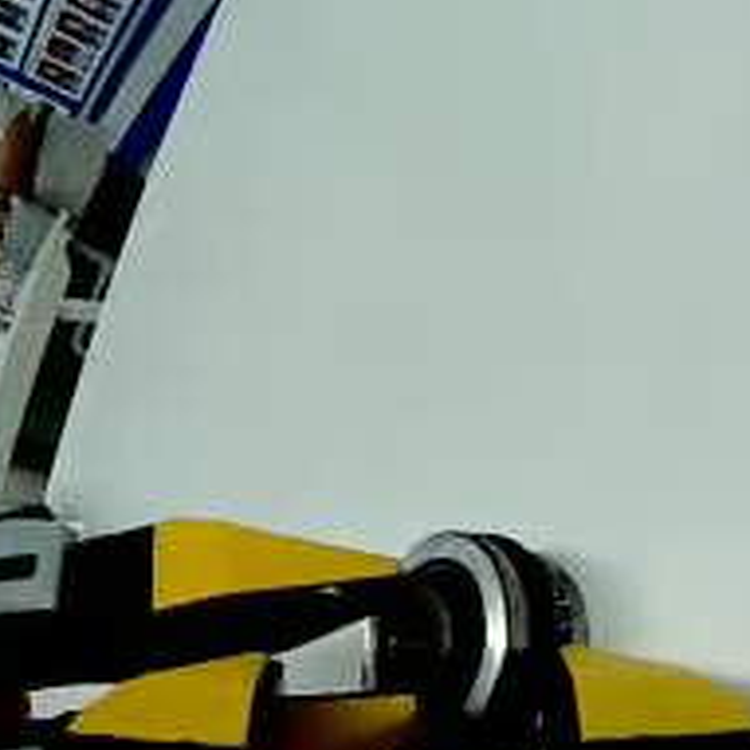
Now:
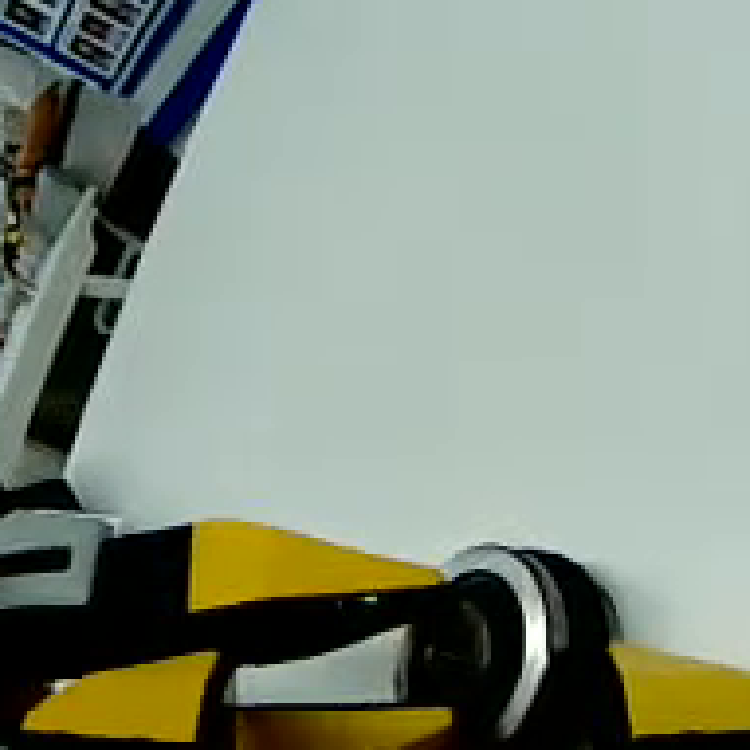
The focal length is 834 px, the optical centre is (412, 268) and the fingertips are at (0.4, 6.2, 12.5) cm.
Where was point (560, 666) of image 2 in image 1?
[516, 661]
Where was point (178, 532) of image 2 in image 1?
[140, 532]
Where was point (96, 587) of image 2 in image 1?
[62, 590]
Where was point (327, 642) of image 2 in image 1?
[296, 636]
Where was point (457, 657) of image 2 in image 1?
[420, 645]
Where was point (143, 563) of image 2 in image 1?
[106, 564]
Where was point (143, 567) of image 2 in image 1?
[106, 568]
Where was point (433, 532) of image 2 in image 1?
[397, 530]
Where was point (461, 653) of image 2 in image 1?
[423, 641]
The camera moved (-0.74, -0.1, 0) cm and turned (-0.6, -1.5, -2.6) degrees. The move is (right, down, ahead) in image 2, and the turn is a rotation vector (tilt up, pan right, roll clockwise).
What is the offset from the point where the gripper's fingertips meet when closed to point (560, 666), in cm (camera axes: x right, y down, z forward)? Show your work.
In image 1: (516, 661)
Lens distortion: too large to triangulate
Depth by eye ≈ 11.9 cm
Right of the camera ≈ 2.3 cm
Down from the camera ≈ 6.3 cm
Offset = (right, down, depth) - fingertips = (2.3, 6.3, 11.9) - (0.4, 6.2, 12.5) = (1.9, 0.1, -0.6) cm
Is that point where the fingertips would close? yes
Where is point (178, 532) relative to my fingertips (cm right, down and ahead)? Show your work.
In image 1: (140, 532)
Lens distortion: too large to triangulate
Depth by eye ≈ 15.5 cm
Right of the camera ≈ -4.6 cm
Down from the camera ≈ 5.2 cm
Offset = (right, down, depth) - fingertips = (-4.6, 5.2, 15.5) - (0.4, 6.2, 12.5) = (-5.0, -1.0, 3.0) cm
Is that point where the fingertips would close? no
